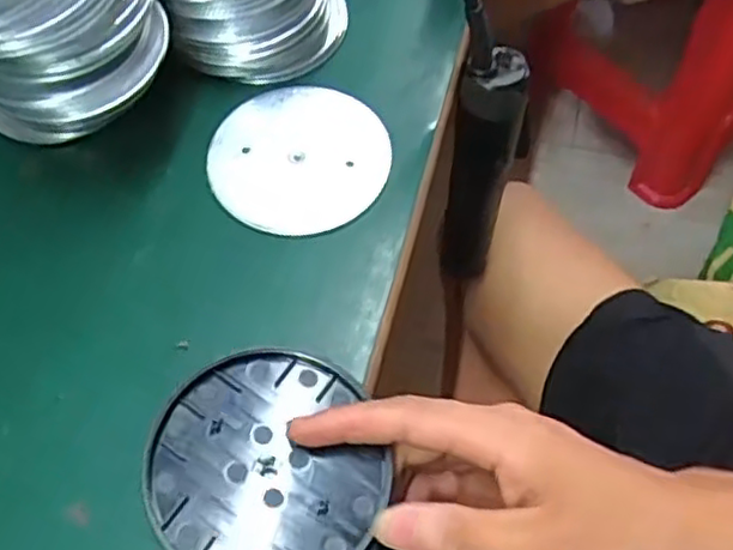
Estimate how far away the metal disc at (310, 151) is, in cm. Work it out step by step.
Edge pixels: (205, 160), (392, 160)
Physical size ≈ 9.7 cm
Apparent size = 392 - 205 = 187 px
Focal length ≈ 790 px
Depth = focal length * physical size / apparent size = 790 * 9.7 / 187 = 41.0 cm
